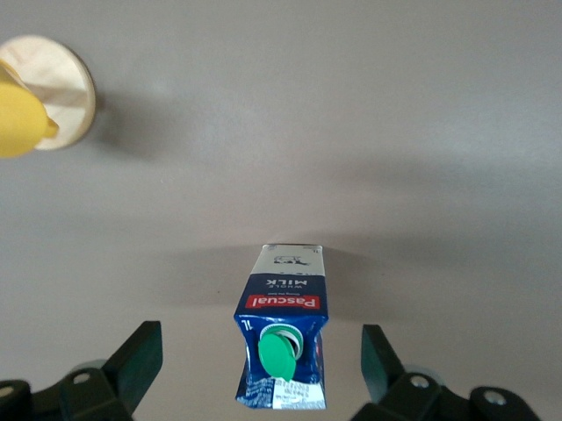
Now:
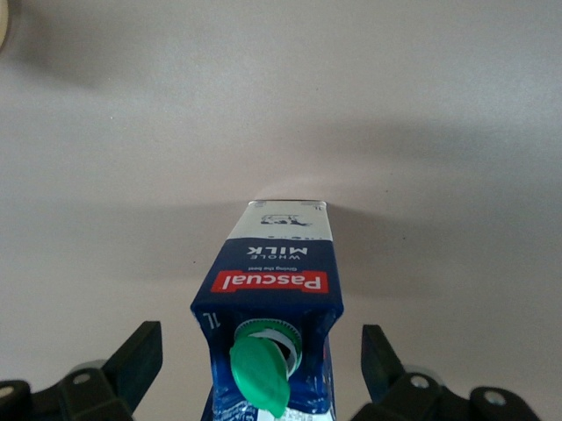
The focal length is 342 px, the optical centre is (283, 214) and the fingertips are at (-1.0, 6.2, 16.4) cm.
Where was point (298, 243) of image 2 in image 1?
[300, 277]
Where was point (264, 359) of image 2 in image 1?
[280, 347]
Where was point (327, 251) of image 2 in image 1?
[320, 282]
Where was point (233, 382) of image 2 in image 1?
[259, 364]
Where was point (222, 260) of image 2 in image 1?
[250, 288]
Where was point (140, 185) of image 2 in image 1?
[179, 231]
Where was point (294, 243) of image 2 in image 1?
[298, 277]
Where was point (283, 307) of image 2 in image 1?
[291, 317]
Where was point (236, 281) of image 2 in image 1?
[261, 301]
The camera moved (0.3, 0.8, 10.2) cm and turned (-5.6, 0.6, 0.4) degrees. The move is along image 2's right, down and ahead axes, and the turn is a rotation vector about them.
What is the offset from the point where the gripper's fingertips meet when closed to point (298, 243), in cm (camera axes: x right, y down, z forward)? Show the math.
In image 1: (300, 277)
Lens distortion: small
With the camera's turn undone = (300, 277) rotated by (5.6, -0.6, -0.4) degrees = (297, 243)
Parallax in x = 297 − 298 = -1 px, too small to triangulate
Depth by eye ≈ 21.9 cm
Right of the camera = (x − centre x) × depth ÷ focal length = (298 − 283) × 21.9 ÷ 342 = 1.0 cm
Down from the camera = (y − centre y) × depth ÷ focal length = (243 − 214) × 21.9 ÷ 342 = 1.9 cm
From the fingertips = (right, down, depth) − fingertips = (1.0, 1.9, 21.9) − (-1.0, 6.2, 16.4) = (2.0, -4.3, 5.5) cm
Between the fingers? no
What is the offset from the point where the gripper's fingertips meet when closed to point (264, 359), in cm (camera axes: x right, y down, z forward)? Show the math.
In image 1: (280, 347)
Lens distortion: small
With the camera's turn undone = (280, 347) rotated by (5.6, -0.6, -0.4) degrees = (277, 310)
Parallax in y = 310 − 359 = -49 px
Pixels from centre = 310 − 214 = 96 px
Depth = (focal length × move down − pixels from centre × move ahead) ÷ parallax = (342 × 0.8 − 96 × 10.2) ÷ (-49) = (273.6 − 979.2) ÷ (-49) = -705.6 ÷ (-49) = 14.4 cm
Right of the camera = (x − centre x) × depth ÷ focal length = (264 − 283) × 14.4 ÷ 342 = -0.8 cm
Down from the camera = (y − centre y) × depth ÷ focal length = (359 − 214) × 14.4 ÷ 342 = 6.1 cm
From the fingertips = (right, down, depth) − fingertips = (-0.8, 6.1, 14.4) − (-1.0, 6.2, 16.4) = (0.2, -0.1, -2.0) cm
Between the fingers? yes
